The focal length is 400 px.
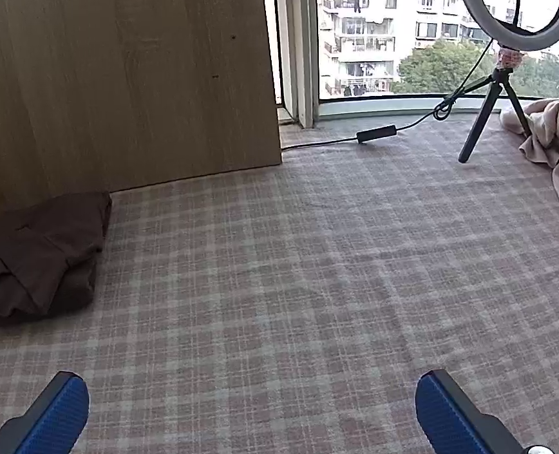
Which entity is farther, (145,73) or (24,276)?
(145,73)

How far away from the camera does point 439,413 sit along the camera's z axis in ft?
0.30

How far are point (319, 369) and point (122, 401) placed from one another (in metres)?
0.19

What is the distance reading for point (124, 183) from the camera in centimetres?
57.2

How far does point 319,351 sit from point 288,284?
0.09 metres

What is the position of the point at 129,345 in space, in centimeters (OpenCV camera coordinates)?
(-15.1, 11.9, 36.7)

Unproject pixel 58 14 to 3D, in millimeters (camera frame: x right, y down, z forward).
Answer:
(-298, -305, 430)

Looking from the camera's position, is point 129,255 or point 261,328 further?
point 129,255

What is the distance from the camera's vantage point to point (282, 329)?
0.38 m

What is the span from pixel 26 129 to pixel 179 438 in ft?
1.60

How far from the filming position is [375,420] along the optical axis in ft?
0.99

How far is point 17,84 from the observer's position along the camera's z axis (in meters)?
0.46

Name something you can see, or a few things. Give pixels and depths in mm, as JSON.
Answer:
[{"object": "pink-and-grey checked cloth", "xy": [258, 284], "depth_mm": 423}, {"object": "pale wooden board", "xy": [109, 53], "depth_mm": 476}]

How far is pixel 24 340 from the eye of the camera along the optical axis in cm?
37.1

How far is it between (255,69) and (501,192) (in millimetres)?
408

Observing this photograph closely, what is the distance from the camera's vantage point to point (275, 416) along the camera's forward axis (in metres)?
0.31

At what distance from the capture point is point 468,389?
1.026 feet

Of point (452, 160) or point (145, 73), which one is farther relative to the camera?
point (452, 160)
